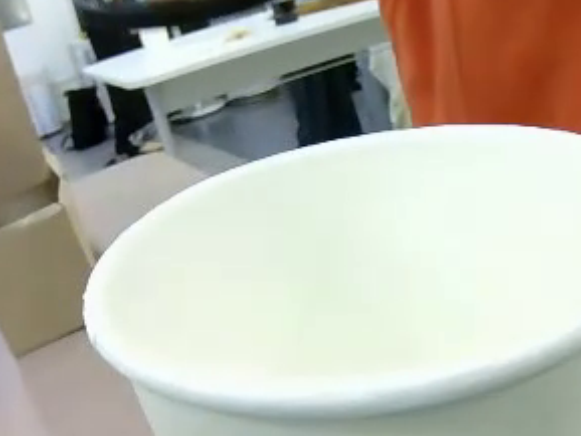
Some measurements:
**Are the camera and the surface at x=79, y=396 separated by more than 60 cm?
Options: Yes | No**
No

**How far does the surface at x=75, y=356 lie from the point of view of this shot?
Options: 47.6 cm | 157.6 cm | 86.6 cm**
47.6 cm

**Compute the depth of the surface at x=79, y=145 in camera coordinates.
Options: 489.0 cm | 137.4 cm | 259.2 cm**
489.0 cm

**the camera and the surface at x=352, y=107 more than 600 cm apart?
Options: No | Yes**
No

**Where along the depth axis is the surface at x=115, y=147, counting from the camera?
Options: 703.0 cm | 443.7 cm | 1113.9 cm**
443.7 cm

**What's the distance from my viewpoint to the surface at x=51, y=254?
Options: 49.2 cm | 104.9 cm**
49.2 cm

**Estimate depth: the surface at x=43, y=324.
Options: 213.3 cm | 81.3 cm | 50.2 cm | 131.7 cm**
50.2 cm

